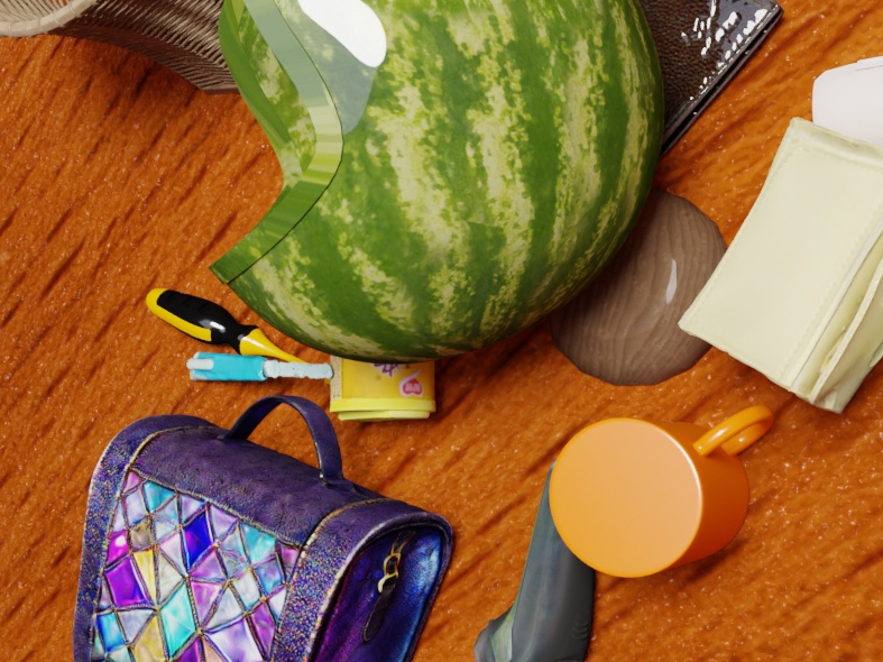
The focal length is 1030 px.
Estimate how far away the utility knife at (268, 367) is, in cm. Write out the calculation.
Edge pixels: (187, 366), (331, 368)
True size across the line of sight ≈ 9.9 cm
Size in the image = √((331 - 187)² + (368 - 366)²) = 144 px
Depth = focal length · true size / size in the image = 1030 · 9.9 / 144 = 70.8 cm
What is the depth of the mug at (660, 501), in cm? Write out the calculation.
Edge pixels: (548, 491), (748, 491)
True size across the line of sight ≈ 10.4 cm
Size in the image = 748 - 548 = 200 px
Depth = focal length · true size / size in the image = 1030 · 10.4 / 200 = 53.6 cm
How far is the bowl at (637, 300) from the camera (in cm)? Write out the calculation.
Edge pixels: (716, 224), (592, 377)
True size across the line of sight ≈ 11.3 cm
Size in the image = √((716 - 592)² + (377 - 224)²) = 197 px
Depth = focal length · true size / size in the image = 1030 · 11.3 / 197 = 59.1 cm
